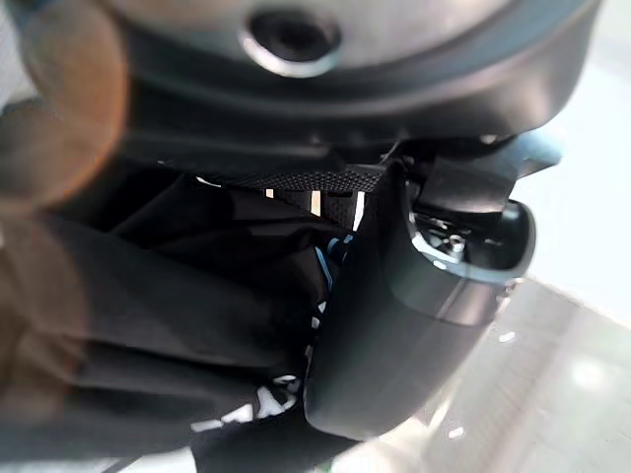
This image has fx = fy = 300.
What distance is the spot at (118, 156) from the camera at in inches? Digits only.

3.8

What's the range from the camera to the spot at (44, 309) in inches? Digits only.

3.7

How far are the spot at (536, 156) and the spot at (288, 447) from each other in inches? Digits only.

4.3

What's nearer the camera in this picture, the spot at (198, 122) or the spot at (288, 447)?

spot at (198, 122)

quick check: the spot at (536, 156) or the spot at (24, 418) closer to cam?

spot at (536, 156)

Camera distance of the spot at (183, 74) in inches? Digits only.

2.0

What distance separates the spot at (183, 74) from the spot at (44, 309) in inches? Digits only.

3.6

